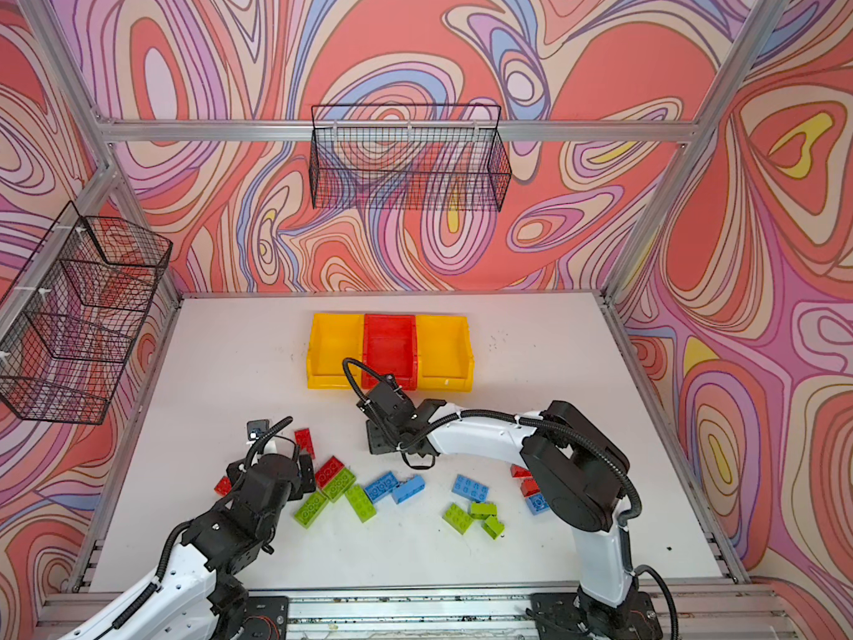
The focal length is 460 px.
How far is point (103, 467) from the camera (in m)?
0.953
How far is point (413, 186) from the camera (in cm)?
105.6
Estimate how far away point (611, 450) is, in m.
0.541
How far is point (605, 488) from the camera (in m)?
0.517
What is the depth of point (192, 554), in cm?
55.5
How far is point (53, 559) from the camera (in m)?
0.791
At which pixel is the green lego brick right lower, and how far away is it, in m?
(495, 528), 0.825 m
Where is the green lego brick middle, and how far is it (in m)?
(363, 507), 0.859 m
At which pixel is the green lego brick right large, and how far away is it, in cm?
(461, 520), 84.0 cm
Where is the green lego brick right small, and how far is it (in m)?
(486, 510), 0.851 m
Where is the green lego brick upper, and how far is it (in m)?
(340, 482), 0.883 m
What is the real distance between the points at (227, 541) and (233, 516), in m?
0.053
